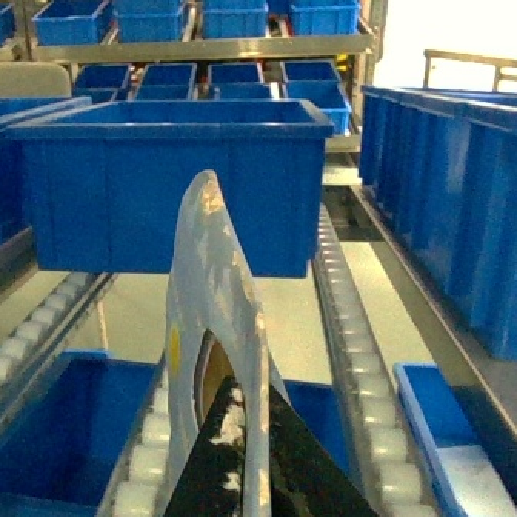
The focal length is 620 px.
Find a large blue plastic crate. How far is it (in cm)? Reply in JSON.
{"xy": [108, 168], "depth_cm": 67.7}
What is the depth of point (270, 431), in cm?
8.1
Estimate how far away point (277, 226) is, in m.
0.681
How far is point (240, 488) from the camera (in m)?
0.076
